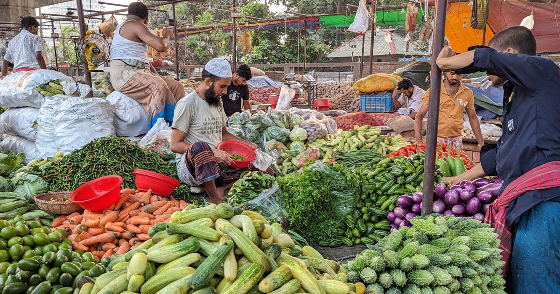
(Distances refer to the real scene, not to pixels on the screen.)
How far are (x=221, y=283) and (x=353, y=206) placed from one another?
7.58 feet

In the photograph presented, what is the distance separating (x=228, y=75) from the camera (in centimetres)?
373

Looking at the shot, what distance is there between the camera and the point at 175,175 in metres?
4.19

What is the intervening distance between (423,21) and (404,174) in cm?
765

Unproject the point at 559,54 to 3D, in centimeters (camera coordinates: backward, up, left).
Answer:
(-1127, 286, -868)

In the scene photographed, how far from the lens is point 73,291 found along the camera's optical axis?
208cm

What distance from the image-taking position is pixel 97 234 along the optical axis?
3.01m

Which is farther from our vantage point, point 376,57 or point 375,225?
point 376,57

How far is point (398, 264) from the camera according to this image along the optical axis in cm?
210

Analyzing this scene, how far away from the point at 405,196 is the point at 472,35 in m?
9.97

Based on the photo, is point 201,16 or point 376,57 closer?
point 376,57

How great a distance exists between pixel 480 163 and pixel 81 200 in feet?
11.3

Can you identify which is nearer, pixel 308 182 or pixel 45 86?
pixel 308 182

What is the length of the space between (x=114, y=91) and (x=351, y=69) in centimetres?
1700

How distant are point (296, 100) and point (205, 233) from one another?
10.8m

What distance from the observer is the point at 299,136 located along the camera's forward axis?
5906 millimetres

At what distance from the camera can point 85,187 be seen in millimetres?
3379

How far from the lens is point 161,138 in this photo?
4754 millimetres

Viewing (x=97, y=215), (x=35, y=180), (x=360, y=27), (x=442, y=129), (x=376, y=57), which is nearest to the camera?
(x=97, y=215)

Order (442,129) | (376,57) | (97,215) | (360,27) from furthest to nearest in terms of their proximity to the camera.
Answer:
(376,57), (360,27), (442,129), (97,215)

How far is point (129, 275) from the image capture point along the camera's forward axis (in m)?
1.56

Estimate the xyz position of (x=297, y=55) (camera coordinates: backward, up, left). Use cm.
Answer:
(-1978, 500, -93)

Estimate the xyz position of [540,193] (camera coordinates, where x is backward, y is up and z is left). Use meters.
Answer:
(-2.12, -0.27, -1.52)
